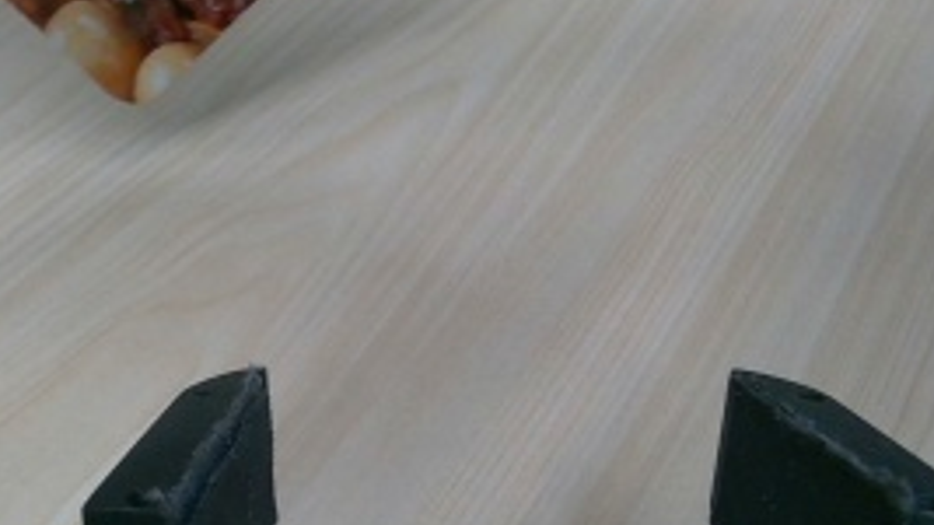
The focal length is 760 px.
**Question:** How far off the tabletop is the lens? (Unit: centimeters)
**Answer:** 15.4 cm.

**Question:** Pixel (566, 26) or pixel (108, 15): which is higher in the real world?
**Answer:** Pixel (108, 15).

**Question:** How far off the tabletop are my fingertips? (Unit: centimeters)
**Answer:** 5.4 cm.

